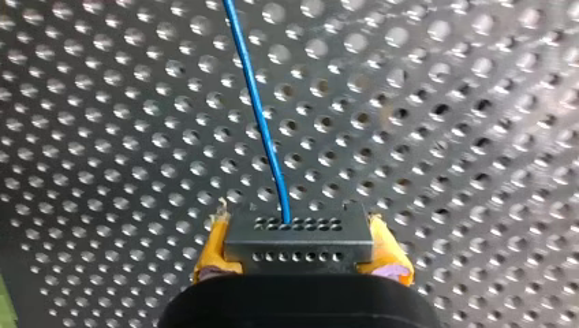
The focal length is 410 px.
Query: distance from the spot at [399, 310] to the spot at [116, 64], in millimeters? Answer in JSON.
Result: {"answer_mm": 219}
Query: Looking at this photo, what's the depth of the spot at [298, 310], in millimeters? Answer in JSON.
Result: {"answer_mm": 76}
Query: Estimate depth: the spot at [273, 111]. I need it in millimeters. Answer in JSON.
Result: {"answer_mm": 230}
